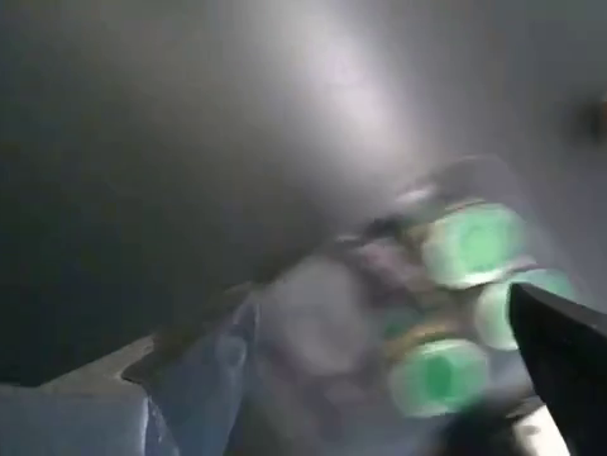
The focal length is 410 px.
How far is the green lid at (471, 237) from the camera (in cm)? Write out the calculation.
True size ≈ 4.4 cm
Opposite edges: (462, 209), (486, 281)
Apparent size = √((486 − 462)² + (281 − 209)²) = 76 px
Distance = focal length × true size / apparent size = 410 × 4.4 / 76 = 23.7 cm
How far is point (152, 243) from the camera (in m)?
0.318
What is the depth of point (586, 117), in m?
0.350
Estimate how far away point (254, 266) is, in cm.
32.9
